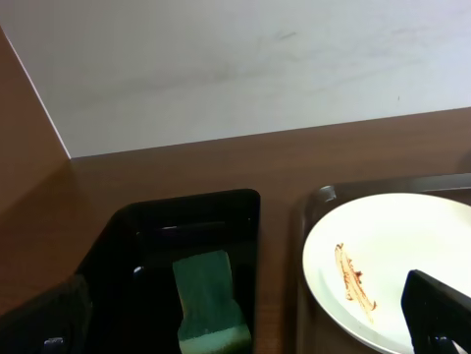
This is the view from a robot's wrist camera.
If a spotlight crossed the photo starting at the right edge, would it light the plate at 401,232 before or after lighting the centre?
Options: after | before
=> before
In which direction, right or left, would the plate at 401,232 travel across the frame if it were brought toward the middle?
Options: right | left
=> left
